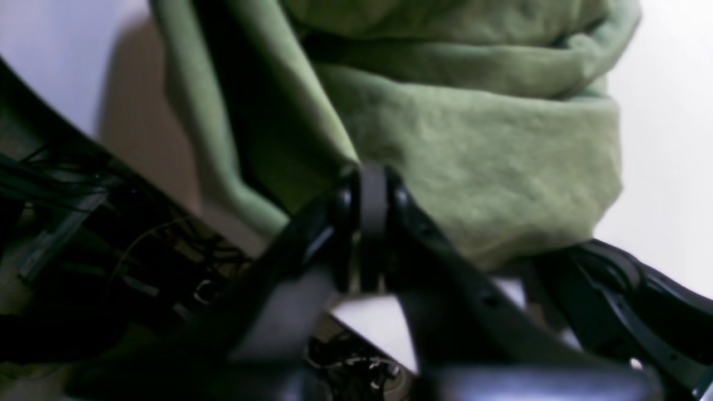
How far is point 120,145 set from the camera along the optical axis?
5.57 inches

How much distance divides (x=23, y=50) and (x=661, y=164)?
0.370 meters

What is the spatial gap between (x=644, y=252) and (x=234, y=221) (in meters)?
0.235

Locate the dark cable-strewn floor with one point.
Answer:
(112, 262)

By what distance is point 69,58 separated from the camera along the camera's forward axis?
0.480ft

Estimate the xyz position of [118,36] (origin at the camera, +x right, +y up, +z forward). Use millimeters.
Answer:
(-126, 86, 154)

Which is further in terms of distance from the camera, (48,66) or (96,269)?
(96,269)

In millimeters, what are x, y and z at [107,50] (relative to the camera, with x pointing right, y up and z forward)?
(-129, 78, 151)

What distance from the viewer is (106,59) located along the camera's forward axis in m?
0.150

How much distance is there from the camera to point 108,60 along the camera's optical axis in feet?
0.491

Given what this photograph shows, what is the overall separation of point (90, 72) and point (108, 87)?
0.012 meters

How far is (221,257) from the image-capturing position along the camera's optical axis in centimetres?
76.8

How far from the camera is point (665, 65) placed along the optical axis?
22.6 centimetres

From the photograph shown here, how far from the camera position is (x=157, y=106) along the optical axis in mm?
149

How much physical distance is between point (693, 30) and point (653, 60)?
7.7 cm

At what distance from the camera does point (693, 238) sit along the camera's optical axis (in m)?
0.187
